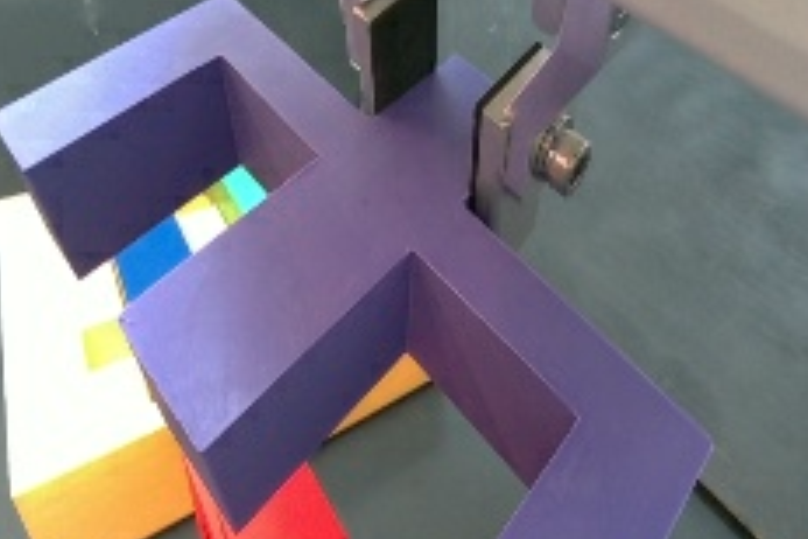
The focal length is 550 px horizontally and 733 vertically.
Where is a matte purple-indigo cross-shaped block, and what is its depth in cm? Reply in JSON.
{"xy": [365, 250], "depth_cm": 12.0}
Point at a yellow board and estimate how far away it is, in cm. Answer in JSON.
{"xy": [96, 467], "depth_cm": 24.3}
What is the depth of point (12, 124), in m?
0.133
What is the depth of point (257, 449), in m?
0.109
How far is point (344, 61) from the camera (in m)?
0.567
